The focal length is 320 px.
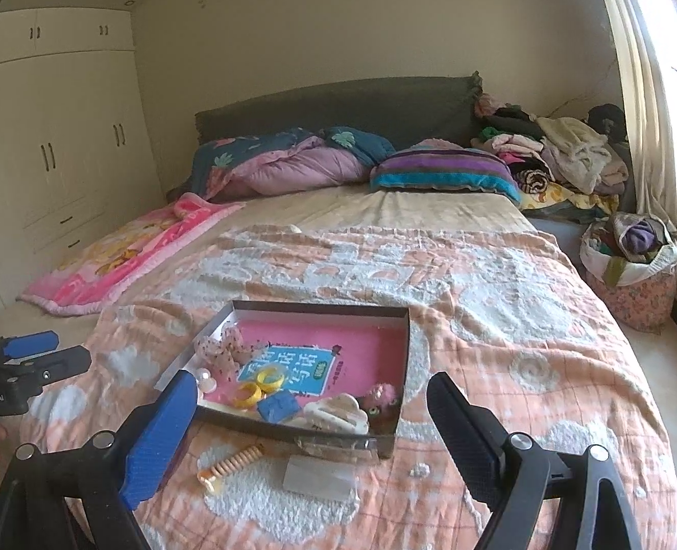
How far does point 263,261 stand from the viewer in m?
0.73

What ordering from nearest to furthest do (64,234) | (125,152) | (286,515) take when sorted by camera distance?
(286,515) → (64,234) → (125,152)

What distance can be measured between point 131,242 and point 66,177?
149.7cm

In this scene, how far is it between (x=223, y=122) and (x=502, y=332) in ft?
7.98

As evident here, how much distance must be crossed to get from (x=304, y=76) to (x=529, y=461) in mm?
2513

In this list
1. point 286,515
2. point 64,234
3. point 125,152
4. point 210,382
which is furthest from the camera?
point 125,152

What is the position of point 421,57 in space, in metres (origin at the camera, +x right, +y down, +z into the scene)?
(0.619, -1.531, 1.765)

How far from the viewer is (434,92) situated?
176.1 cm

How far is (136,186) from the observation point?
2.38 metres

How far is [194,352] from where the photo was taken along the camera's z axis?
420mm

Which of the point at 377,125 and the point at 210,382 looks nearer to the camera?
the point at 210,382

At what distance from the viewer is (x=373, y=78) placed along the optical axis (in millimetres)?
1918

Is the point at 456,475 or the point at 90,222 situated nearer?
the point at 456,475

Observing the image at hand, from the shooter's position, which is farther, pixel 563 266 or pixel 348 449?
pixel 563 266

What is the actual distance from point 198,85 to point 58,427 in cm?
275.7

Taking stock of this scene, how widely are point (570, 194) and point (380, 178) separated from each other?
105.0cm

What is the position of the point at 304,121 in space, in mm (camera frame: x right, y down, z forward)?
(-223, -1086, 2015)

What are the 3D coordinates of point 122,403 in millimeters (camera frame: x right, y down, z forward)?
(-309, 184, 345)

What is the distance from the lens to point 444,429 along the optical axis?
94 mm

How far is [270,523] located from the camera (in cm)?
22.0

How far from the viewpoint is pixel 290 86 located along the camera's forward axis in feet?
6.79

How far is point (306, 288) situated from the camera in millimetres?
588

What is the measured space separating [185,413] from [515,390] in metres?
0.37
